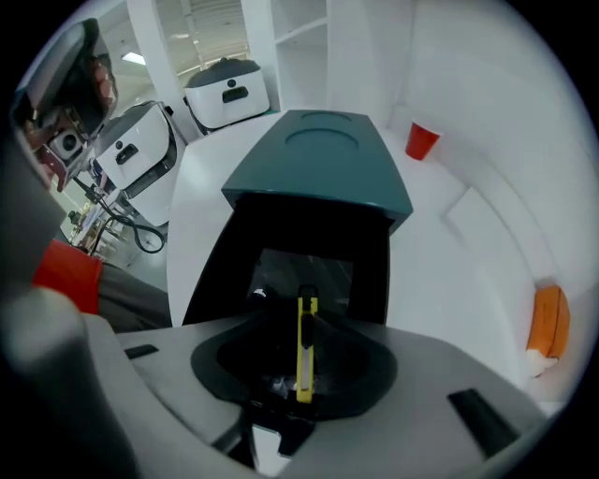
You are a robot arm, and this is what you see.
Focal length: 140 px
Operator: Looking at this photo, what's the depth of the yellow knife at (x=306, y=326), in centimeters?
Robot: Approximately 9.6 cm.
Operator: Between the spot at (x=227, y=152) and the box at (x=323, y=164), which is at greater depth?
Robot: The spot at (x=227, y=152).
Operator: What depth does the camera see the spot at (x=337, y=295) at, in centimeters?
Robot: Approximately 14.1 cm.
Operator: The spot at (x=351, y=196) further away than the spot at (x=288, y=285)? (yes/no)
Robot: No.
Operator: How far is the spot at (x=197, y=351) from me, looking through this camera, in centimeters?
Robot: Approximately 3.9 cm.
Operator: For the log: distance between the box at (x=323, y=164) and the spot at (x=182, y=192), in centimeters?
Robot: Approximately 29.6 cm.
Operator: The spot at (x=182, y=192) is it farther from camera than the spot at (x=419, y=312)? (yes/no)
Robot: Yes.
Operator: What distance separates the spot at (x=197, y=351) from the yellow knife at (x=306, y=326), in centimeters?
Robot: Approximately 7.6 cm.
